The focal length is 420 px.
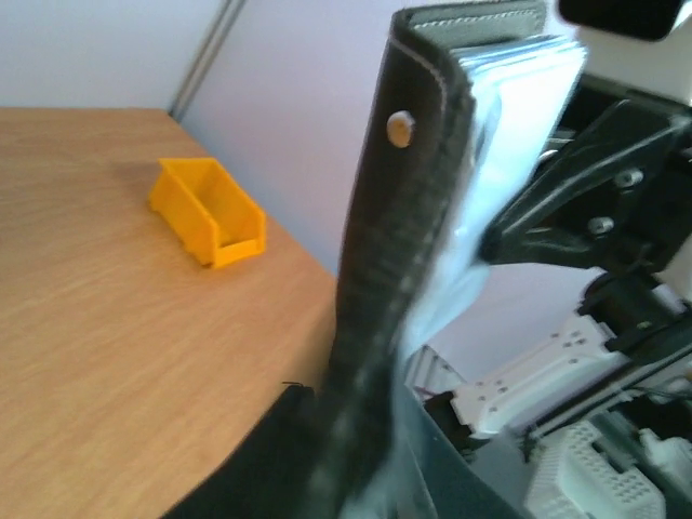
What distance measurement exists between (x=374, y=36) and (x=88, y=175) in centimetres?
52.3

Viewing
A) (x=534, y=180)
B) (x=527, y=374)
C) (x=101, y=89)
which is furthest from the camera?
(x=101, y=89)

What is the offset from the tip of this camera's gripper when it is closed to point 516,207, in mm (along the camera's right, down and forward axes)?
(53, -49, 36)

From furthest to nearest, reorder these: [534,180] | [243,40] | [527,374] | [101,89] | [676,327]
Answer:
[243,40], [101,89], [527,374], [676,327], [534,180]

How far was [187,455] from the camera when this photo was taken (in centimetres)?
44.0

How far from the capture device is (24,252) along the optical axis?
48.0 centimetres

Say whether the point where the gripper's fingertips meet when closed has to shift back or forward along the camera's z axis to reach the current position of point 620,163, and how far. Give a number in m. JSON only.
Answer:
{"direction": "forward", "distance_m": 0.045}

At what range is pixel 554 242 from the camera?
0.515 ft

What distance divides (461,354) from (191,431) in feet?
1.93

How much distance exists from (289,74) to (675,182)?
2.487ft

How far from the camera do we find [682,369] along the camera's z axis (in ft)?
2.35

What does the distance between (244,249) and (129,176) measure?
22.1cm

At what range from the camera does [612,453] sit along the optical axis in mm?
897

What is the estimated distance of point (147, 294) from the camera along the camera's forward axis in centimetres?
54.7

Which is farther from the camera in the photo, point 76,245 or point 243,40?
point 243,40

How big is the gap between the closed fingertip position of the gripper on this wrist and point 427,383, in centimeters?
75.4

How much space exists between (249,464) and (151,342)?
0.50 metres

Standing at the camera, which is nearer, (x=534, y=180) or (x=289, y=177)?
(x=534, y=180)

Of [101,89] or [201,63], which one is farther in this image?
[201,63]

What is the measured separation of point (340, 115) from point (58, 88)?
464 mm

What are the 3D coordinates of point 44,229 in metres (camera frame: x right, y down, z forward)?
(-0.367, -0.033, 0.516)

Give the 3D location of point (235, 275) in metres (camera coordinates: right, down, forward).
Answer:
(-0.172, 0.030, 0.679)

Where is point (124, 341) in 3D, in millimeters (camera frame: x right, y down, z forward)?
(-250, 97, 483)

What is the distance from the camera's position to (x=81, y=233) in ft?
1.79

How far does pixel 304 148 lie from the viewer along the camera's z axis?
84.4 cm

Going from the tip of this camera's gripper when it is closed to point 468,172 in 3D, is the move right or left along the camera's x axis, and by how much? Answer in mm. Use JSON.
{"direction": "right", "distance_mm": 27}

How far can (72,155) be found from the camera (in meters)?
0.63
